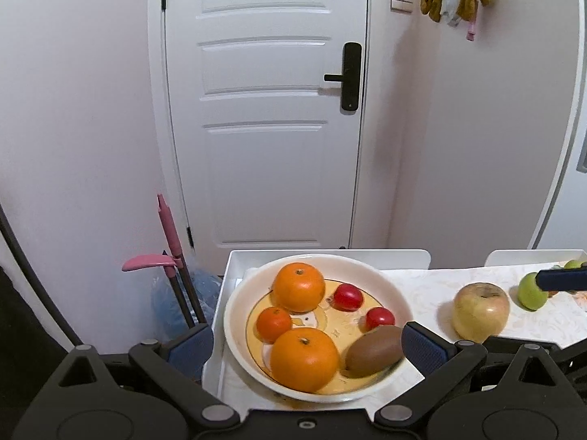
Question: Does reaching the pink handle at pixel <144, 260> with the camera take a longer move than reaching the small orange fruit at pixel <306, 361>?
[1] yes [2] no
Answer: 1

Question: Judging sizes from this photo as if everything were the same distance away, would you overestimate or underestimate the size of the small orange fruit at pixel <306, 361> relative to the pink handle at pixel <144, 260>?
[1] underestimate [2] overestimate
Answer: 2

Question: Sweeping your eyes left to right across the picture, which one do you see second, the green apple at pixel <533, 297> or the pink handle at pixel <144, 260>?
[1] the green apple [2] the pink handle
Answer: 1

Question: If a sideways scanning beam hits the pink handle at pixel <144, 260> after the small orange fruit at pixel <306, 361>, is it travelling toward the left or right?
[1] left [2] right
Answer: 1

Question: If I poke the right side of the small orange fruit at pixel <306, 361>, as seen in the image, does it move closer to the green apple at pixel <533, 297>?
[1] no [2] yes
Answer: 1

